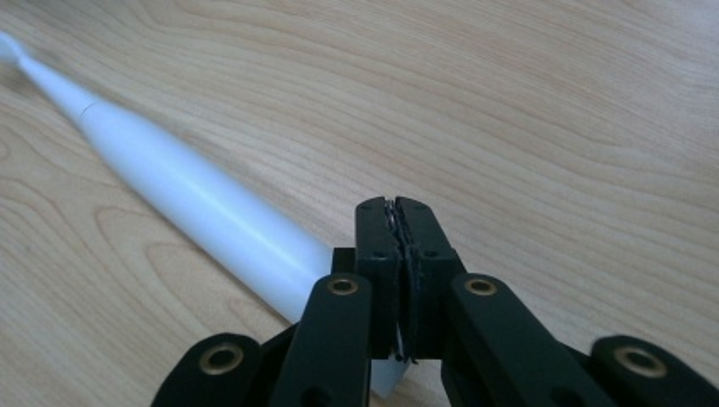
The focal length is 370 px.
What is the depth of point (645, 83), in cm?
16.2
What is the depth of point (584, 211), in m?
0.136
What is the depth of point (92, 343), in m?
0.120
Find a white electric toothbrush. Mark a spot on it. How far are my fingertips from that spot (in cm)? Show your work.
Where the fingertips would meet: at (388, 224), depth ≈ 11.2 cm
White electric toothbrush: at (187, 199), depth ≈ 12.8 cm
Ahead = object depth - fingertip depth = 12.8 - 11.2 = 1.6 cm
Right of the fingertips ≈ -6.8 cm
Down from the fingertips ≈ -0.8 cm
Distance = sqrt(ahead^2 + right^2 + down^2) = sqrt(1.6^2 + (-6.8)^2 + (-0.8)^2) = 7.0 cm
